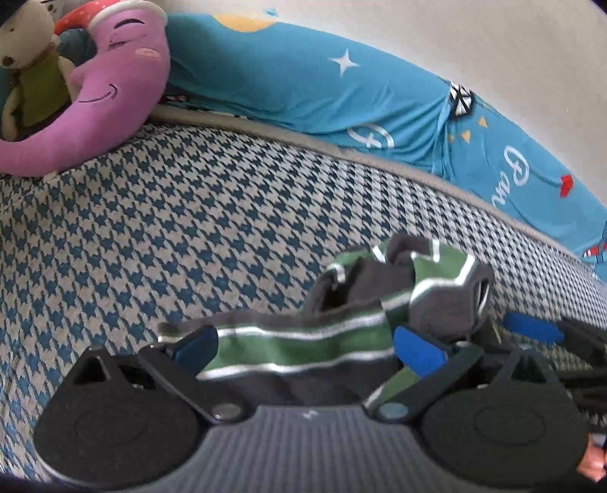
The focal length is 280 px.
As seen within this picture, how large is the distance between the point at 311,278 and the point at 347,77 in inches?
11.95

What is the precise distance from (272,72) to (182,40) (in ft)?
0.548

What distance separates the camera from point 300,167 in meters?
0.346

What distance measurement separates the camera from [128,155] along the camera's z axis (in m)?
0.262

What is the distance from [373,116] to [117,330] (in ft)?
1.344

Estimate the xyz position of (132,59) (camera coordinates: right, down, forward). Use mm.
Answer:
(-214, -246, 224)

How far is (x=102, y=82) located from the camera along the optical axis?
0.213 meters

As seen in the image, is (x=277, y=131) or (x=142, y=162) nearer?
(x=142, y=162)

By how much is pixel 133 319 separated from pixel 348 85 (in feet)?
1.294

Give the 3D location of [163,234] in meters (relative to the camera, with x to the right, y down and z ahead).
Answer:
(-0.134, -0.026, 0.236)

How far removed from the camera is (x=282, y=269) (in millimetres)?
248

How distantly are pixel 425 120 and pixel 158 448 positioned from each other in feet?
1.511

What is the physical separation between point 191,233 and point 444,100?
401 mm

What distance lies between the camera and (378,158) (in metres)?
0.403

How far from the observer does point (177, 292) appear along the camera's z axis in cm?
20.7

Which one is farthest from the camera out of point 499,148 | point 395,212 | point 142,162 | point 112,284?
point 499,148

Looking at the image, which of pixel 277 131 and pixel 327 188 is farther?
pixel 277 131

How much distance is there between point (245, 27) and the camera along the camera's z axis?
31.1 cm

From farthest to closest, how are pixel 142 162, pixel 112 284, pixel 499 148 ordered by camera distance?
pixel 499 148, pixel 142 162, pixel 112 284

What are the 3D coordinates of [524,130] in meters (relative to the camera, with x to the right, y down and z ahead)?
(0.435, -0.268, 0.404)

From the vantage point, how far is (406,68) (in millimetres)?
337

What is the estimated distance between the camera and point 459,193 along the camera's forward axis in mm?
413

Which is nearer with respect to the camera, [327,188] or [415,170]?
[327,188]
